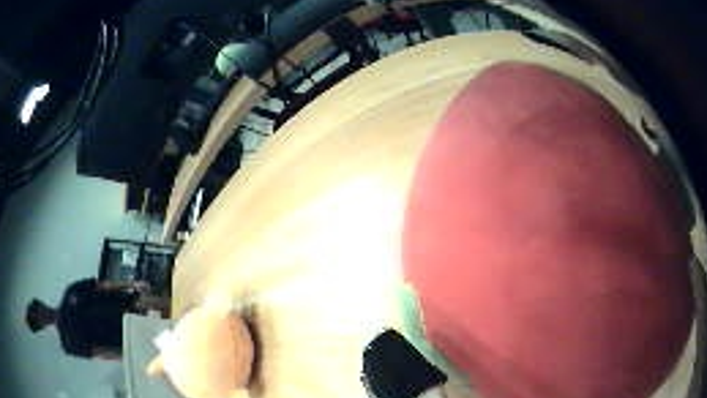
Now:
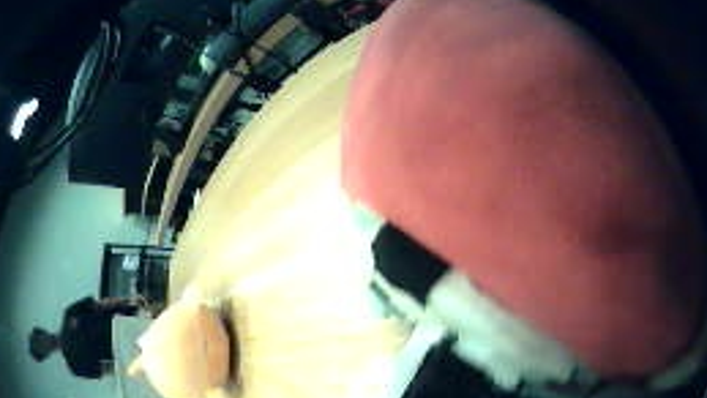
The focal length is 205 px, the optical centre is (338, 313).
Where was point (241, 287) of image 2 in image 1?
[265, 296]
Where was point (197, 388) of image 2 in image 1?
[221, 389]
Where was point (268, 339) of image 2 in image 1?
[295, 346]
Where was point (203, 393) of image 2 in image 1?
[226, 394]
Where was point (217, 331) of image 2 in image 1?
[243, 335]
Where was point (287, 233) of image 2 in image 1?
[319, 253]
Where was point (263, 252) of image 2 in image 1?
[292, 267]
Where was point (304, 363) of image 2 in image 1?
[331, 368]
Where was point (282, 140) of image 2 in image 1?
[311, 162]
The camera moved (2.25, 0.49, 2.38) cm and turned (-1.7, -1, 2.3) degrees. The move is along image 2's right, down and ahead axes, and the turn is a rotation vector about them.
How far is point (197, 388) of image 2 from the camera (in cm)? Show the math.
Same point in image 1: (221, 389)
Lens distortion: too large to triangulate
Depth ≈ 17.0 cm
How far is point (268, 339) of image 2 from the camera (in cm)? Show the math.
Same point in image 1: (295, 346)
Lens distortion: small
Corrected for the turn = (295, 346) rotated by (1.7, 1, -2.3) degrees = (300, 341)
Disparity in x = 300 − 268 = 32 px
Pixels from centre = 300 − 338 = -38 px
Depth = (focal length × move right − pixels from centre × move ahead) ÷ disparity = (205 × 2.25 − (-38) × 2.38) ÷ 32 = (461.25 − (-90.44)) ÷ 32 = 551.69 ÷ 32 = 17.2 cm
